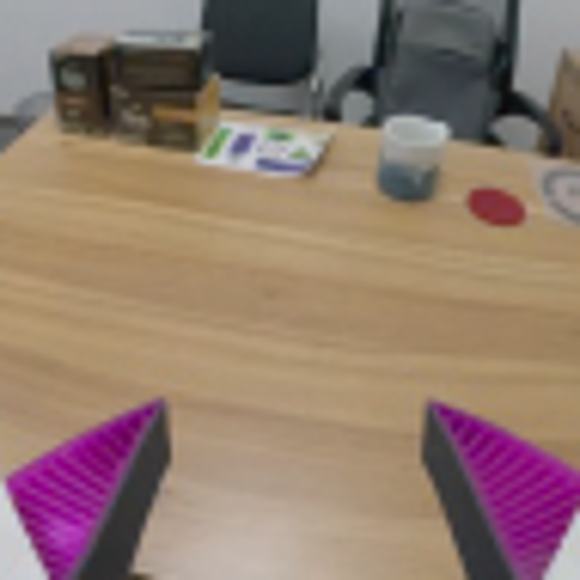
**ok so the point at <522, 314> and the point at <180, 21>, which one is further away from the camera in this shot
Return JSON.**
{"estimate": "point at <180, 21>"}

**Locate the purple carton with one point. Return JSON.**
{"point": null}

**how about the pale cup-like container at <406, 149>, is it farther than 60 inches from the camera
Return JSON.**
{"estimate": false}

